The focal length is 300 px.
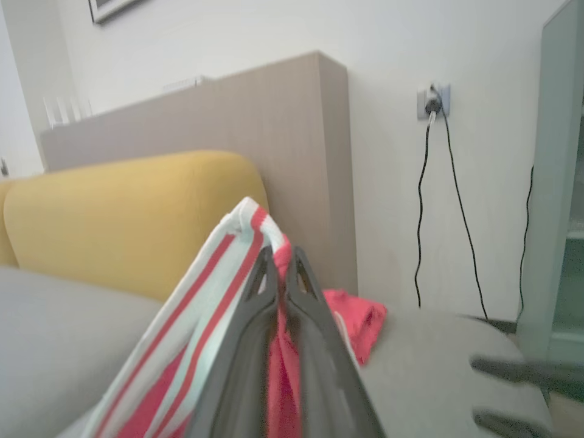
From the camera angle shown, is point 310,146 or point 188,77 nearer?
point 310,146

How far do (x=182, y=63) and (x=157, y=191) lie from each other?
0.814m

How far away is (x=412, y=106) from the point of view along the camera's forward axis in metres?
0.929

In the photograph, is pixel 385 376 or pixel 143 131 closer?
pixel 385 376

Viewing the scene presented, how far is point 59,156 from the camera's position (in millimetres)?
1343

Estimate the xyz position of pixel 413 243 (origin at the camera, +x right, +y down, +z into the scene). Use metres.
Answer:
(0.412, 0.082, 1.022)

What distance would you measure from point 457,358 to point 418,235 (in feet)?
2.111

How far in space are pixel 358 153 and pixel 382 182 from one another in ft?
0.416

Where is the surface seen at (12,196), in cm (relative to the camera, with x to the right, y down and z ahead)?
(-110.0, -9.0, 110.0)

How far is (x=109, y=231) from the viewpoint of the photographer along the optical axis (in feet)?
2.537

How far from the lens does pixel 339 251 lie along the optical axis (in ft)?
3.069

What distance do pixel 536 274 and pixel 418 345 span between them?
593mm

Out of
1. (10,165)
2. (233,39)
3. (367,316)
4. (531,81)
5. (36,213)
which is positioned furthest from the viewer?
(10,165)

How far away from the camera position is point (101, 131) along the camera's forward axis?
1172 mm

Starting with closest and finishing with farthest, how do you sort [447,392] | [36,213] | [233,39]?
[447,392], [36,213], [233,39]

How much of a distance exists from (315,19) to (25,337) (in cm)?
119.1

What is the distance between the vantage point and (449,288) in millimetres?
1007

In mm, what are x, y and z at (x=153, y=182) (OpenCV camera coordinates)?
(-338, -89, 718)

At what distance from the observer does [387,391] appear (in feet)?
1.163

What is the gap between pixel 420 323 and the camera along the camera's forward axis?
0.497m

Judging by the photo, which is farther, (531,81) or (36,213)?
(36,213)

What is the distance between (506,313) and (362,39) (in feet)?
3.263

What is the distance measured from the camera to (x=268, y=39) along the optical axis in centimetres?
108.3
